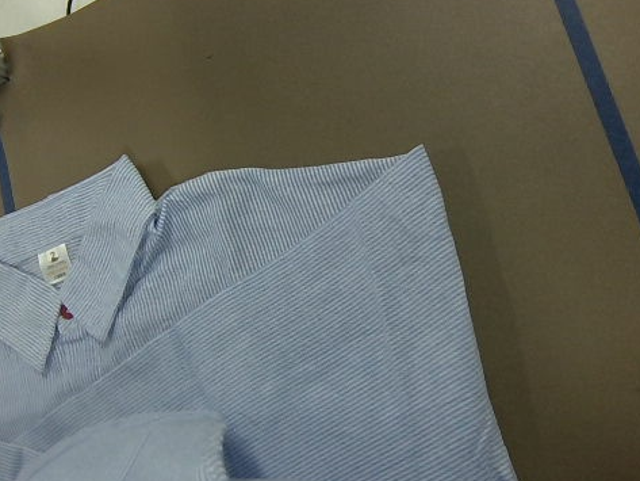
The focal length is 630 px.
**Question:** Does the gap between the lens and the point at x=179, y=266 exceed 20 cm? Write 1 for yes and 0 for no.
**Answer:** 1

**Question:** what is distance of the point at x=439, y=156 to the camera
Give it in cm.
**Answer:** Its depth is about 36.1 cm.

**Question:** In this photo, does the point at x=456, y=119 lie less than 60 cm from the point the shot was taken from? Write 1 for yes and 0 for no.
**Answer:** 1

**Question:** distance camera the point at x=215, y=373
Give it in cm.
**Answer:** I'd estimate 39.2 cm.

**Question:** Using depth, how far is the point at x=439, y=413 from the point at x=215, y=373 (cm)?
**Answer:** About 14.0 cm, straight-line.

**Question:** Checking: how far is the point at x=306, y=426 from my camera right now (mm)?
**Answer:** Roughly 369 mm from the viewpoint.

